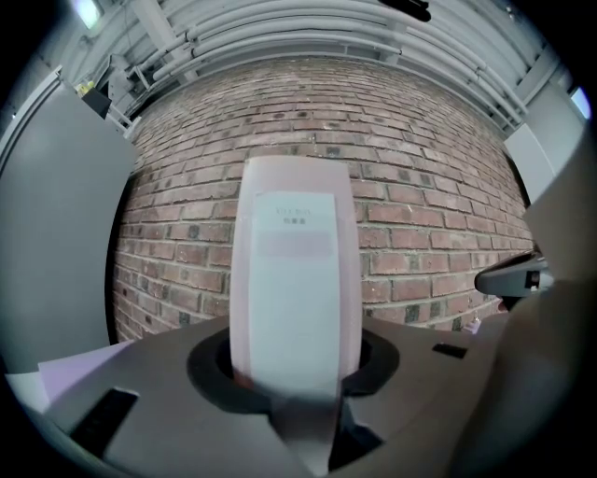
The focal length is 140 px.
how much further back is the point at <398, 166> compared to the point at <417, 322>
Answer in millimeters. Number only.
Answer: 81
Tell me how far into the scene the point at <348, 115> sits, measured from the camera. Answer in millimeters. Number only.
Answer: 374
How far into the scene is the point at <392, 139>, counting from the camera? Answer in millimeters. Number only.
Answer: 344
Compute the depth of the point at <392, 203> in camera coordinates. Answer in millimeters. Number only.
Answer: 302
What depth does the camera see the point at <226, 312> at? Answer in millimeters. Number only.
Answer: 278
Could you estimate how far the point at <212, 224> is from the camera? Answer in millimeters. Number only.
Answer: 324
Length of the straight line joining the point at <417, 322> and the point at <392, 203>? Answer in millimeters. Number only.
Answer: 295
